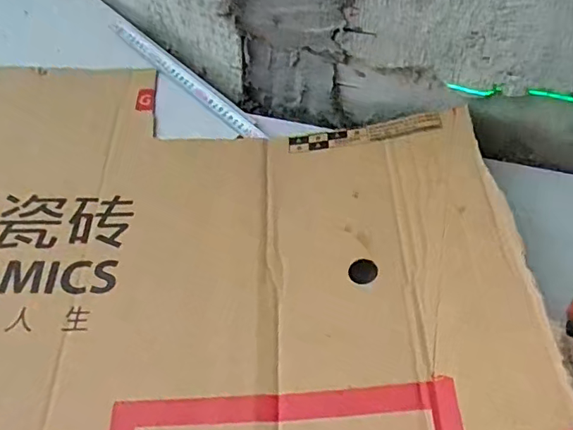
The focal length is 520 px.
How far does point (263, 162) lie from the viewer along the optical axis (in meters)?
0.633

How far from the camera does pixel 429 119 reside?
61.0 cm

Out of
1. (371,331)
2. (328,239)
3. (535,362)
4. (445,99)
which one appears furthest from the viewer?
(445,99)

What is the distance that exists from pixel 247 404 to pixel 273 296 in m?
0.108

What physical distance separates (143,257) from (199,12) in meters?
0.316

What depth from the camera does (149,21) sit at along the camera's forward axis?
0.770 m

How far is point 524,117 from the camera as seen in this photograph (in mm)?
622

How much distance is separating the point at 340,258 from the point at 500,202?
0.167m

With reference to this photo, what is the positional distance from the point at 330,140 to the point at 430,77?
13.7 centimetres

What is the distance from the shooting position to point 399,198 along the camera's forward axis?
56.3 cm

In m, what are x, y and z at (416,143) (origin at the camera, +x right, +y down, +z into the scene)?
(0.150, -0.083, 0.597)

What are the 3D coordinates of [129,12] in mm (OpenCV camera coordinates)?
(-242, -312, 793)

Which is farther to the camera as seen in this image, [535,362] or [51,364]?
[51,364]

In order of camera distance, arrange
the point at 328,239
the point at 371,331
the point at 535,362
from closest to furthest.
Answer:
the point at 535,362
the point at 371,331
the point at 328,239

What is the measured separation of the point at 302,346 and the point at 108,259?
0.234 m

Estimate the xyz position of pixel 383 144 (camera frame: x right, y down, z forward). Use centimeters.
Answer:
(11.6, -8.5, 61.5)

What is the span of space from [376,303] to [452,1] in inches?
11.96

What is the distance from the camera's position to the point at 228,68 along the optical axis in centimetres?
68.7

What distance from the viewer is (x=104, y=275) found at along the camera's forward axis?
552 millimetres

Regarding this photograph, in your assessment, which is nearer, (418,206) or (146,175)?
(418,206)

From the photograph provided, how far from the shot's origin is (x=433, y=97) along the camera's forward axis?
0.623 metres

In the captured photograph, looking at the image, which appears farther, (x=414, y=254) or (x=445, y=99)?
(x=445, y=99)

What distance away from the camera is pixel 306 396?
456mm
